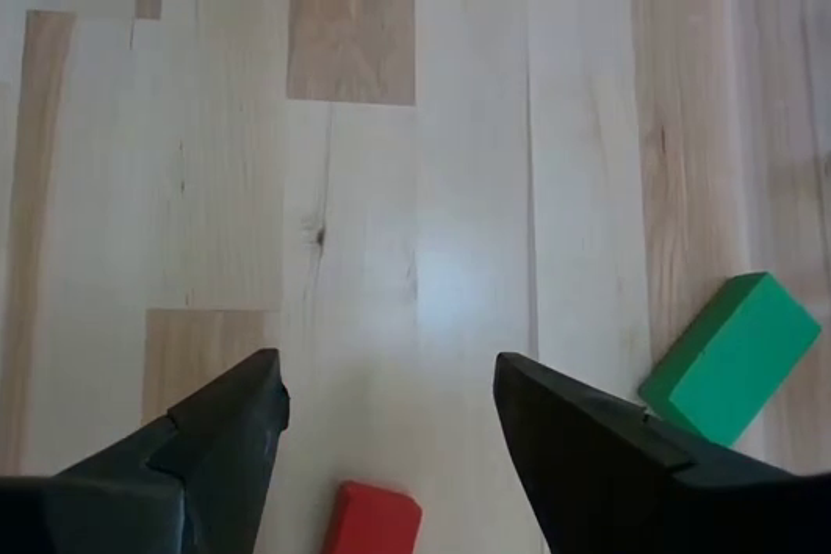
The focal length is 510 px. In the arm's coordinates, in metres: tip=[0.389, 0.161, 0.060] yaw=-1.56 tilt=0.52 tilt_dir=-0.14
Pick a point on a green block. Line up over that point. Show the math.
Green block: at (730, 359)
Where the gripper would land: (363, 368)
Gap right in the image ≈ 0.124 m
Gap up in the image ≈ 0.004 m
Image right, in the arm's axes = (cos(yaw), sin(yaw)) = (cos(-1.56), sin(-1.56)) = (0.011, -1.000)
Image up, in the arm's axes = (-sin(yaw), cos(yaw)) = (1.000, 0.011)
Move = gap right × image right + gap up × image up = 0.124 × (0.011, -1.000) + 0.004 × (1.000, 0.011) = (0.005, -0.124) m
Target = tip + move = (0.389, 0.161) + (0.005, -0.124) = (0.394, 0.037) m
Length of the move = √(0.005² + (-0.124)²) = 0.124 m
Lined up before the move (within 0.02 m)? 0.124 ≥ 0.02, so no
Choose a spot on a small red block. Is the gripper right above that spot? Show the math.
Small red block: at (371, 525)
Where the gripper would land: (363, 368)
Gap right in the image ≈ 0.002 m
Gap up in the image ≈ -0.046 m
Image right, in the arm's axes = (cos(yaw), sin(yaw)) = (cos(-1.56), sin(-1.56)) = (0.011, -1.000)
Image up, in the arm's axes = (-sin(yaw), cos(yaw)) = (1.000, 0.011)
Move = gap right × image right + gap up × image up = 0.002 × (0.011, -1.000) + (-0.046) × (1.000, 0.011) = (-0.046, -0.003) m
Target = tip + move = (0.389, 0.161) + (-0.046, -0.003) = (0.343, 0.158) m
Length of the move = √((-0.046)² + (-0.003)²) = 0.046 m
Lined up (within 0.02 m)? 0.046 ≥ 0.02, so no
